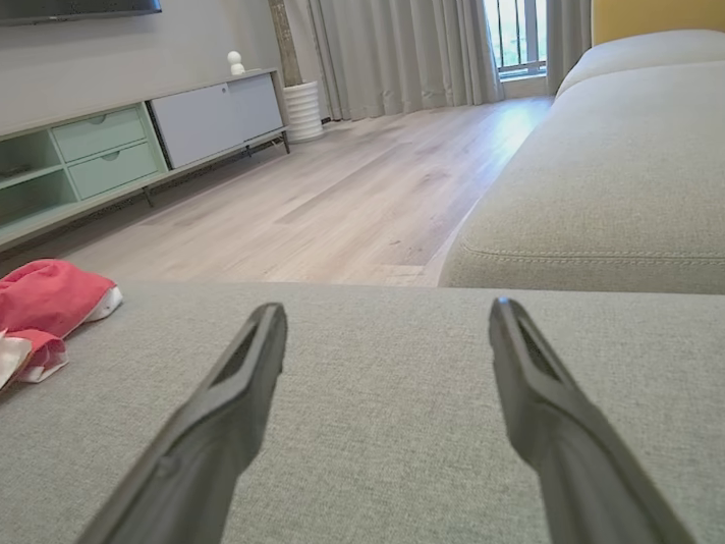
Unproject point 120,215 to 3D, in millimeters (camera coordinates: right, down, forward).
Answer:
(-1162, -271, 2450)

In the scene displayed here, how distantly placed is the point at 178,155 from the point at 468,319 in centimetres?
234.9

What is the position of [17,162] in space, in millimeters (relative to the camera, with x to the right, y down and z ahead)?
(-1395, -443, 2058)

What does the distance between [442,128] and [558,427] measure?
3.011 meters

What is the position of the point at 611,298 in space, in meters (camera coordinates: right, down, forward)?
(0.158, 0.017, 0.311)

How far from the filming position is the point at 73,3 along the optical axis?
7.282 feet

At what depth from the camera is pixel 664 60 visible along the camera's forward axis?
1343mm

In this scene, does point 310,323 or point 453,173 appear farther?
point 453,173

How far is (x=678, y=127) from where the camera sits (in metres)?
0.638

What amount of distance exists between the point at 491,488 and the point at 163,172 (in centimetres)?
241.9

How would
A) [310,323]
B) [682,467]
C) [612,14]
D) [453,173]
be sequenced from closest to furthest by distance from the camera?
[682,467] → [310,323] → [453,173] → [612,14]

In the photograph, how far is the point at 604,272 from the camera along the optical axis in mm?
441

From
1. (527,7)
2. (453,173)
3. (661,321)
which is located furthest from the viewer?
(527,7)

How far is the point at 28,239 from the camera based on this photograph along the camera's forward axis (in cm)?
217.5

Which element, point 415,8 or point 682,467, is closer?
point 682,467

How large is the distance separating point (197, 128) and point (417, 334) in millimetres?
2443

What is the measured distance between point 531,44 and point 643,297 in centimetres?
356.5

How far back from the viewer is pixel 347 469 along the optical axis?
0.204m

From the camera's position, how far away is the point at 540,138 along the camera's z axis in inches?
31.45

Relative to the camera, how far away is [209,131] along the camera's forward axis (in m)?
2.545

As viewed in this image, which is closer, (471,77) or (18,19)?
(18,19)

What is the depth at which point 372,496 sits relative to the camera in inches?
7.42

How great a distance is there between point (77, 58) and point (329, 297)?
2552 mm
